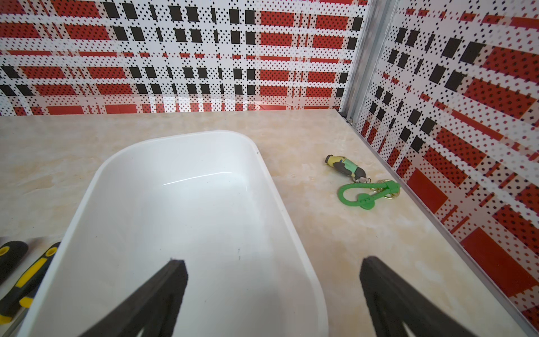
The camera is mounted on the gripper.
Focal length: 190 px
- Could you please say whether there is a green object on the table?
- Yes, there is a green object on the table.
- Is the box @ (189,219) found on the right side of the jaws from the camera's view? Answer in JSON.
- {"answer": false}
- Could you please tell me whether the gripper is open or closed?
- It is open.
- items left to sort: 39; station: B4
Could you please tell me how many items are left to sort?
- There are 39 items left to sort.
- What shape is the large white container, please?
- Rectangular with rounded corners.
